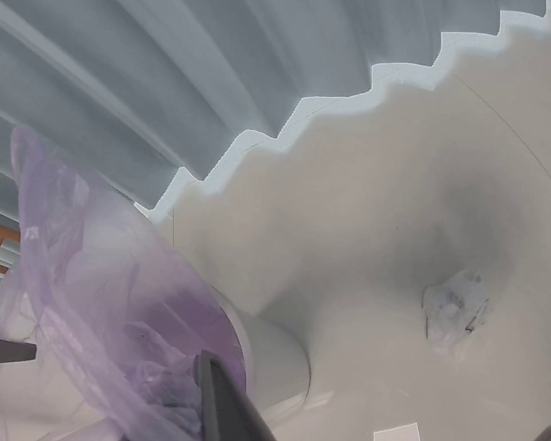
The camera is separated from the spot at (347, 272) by 45 cm.
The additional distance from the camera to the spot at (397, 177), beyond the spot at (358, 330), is 9 cm.
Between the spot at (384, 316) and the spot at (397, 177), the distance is 25 cm.
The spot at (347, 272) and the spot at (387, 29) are 49 cm apart.
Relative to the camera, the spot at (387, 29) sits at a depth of 47 cm.
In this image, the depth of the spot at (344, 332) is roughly 40 cm.
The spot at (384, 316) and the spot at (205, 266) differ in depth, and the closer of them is the spot at (384, 316).
